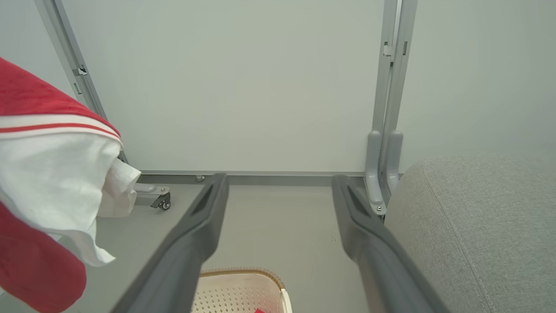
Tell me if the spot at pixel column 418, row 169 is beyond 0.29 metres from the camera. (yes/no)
Yes.
